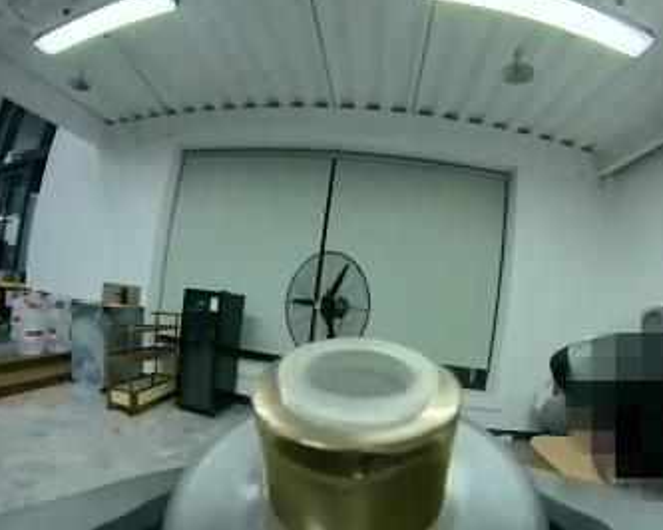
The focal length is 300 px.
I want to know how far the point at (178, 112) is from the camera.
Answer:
Approximately 316.8 cm
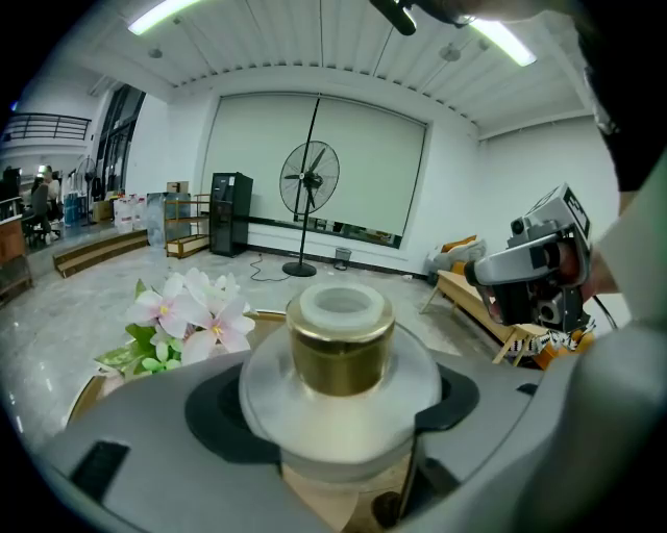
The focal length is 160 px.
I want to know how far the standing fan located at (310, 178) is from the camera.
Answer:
Approximately 152.5 cm
